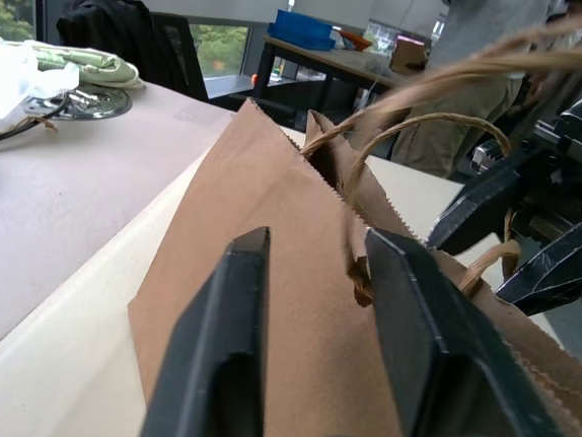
From this vantage point, how far off is the surface at [407, 258] (mm)? Format: JSON
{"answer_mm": 80}

Depth of the surface at [3, 330] from the viewer (mm)? Format: JSON
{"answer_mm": 202}

What's the camera's distance to the surface at [568, 166] (mm)? Format: JSON
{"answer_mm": 169}

Distance from the surface at [59, 343] to the surface at [407, 258] (mm)? Format: JSON
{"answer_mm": 197}

